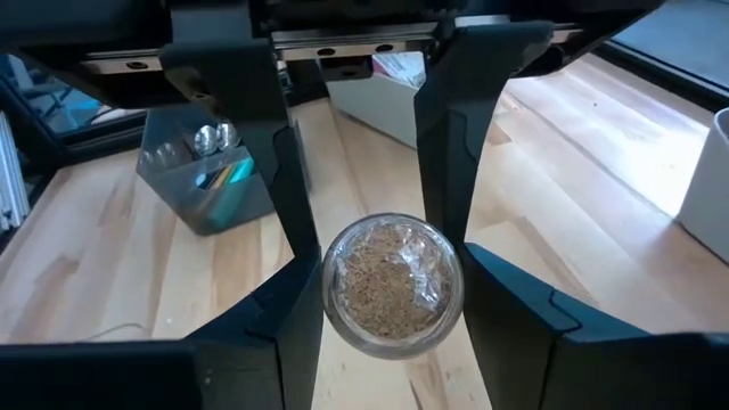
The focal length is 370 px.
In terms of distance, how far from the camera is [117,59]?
0.109 meters

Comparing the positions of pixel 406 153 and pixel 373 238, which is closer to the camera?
pixel 373 238

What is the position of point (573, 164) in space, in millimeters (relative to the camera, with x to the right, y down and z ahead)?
(192, -34, 333)

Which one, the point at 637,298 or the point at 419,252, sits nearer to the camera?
the point at 419,252

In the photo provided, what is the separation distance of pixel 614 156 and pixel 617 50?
19.4cm

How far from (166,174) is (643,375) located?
1.027 feet

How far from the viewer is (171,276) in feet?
1.034

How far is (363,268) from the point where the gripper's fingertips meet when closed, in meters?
0.020

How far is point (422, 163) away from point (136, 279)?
295 millimetres

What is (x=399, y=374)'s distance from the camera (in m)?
0.225

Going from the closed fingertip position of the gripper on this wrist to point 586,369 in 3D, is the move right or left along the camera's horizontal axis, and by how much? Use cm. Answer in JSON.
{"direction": "right", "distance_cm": 2.4}

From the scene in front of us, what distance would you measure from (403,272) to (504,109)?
0.378 metres

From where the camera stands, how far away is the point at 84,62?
0.109 meters

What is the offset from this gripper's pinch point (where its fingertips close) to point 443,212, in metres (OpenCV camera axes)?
(0.015, -0.015, 0.007)

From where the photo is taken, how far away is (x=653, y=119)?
360 mm

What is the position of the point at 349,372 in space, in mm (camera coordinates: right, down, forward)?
(-8, 107, 231)

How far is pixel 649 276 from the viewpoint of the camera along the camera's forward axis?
0.243m

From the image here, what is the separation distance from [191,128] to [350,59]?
0.385 metres

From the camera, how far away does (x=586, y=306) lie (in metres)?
0.071

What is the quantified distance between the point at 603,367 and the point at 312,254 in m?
0.068

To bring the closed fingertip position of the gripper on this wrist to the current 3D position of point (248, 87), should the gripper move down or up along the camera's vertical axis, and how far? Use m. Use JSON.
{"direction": "up", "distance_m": 0.049}

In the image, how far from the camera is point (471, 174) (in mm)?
116

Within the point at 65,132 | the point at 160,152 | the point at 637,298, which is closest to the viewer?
the point at 637,298

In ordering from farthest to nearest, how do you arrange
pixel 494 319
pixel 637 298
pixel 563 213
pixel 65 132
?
1. pixel 65 132
2. pixel 563 213
3. pixel 637 298
4. pixel 494 319

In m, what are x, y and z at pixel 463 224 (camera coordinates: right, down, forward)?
(0.032, 0.007, 0.117)

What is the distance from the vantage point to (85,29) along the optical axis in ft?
0.286

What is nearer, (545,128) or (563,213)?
(563,213)
